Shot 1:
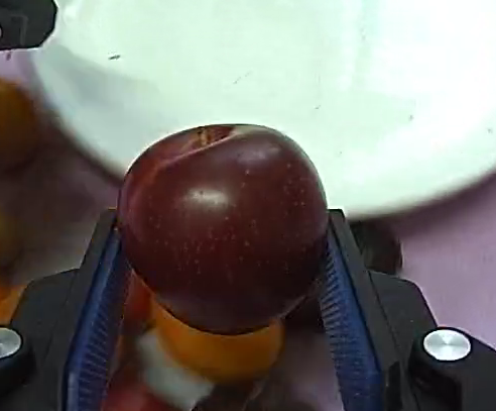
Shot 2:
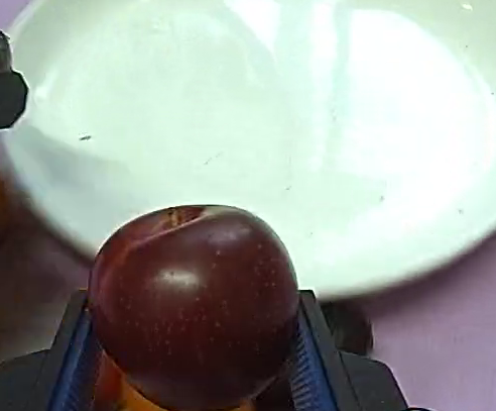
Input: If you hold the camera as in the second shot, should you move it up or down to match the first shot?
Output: down
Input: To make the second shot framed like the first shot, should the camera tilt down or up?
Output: down
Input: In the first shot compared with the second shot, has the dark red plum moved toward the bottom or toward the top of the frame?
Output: toward the top
